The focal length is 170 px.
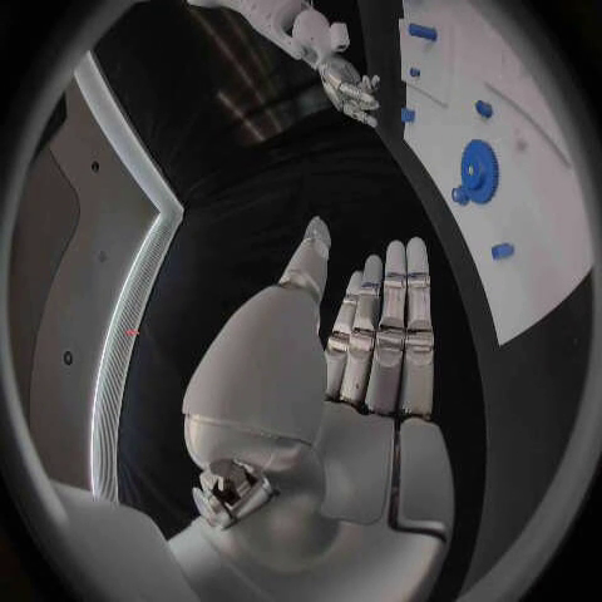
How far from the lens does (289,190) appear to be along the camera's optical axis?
99.7cm

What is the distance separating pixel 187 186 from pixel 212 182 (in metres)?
0.255

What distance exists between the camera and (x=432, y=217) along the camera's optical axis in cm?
25.6

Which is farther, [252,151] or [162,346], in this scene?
[252,151]

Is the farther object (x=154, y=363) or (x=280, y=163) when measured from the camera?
(x=280, y=163)

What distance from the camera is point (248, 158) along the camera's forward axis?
112.7 centimetres

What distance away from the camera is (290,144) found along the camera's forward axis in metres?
1.081

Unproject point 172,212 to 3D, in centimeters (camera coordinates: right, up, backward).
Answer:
(-119.6, 64.3, -119.5)

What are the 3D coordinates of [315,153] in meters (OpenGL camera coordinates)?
(0.077, 0.885, -1.105)

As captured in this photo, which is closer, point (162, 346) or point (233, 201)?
point (162, 346)

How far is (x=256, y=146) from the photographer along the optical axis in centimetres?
105.7

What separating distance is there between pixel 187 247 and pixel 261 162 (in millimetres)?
779

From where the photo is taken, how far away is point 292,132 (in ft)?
3.295

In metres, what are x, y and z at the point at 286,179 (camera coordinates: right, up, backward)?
(-0.126, 0.661, -1.054)

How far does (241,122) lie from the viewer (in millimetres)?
892

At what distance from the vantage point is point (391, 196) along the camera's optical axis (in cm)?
74.2

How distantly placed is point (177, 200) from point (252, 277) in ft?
3.975

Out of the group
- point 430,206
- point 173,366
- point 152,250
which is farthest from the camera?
point 152,250

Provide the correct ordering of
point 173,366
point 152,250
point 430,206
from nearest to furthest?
point 430,206 < point 173,366 < point 152,250

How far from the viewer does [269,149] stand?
1096mm

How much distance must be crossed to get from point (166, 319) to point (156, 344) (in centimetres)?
14.4

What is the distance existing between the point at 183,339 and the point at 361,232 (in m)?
0.991

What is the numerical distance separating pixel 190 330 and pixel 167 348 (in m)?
0.197
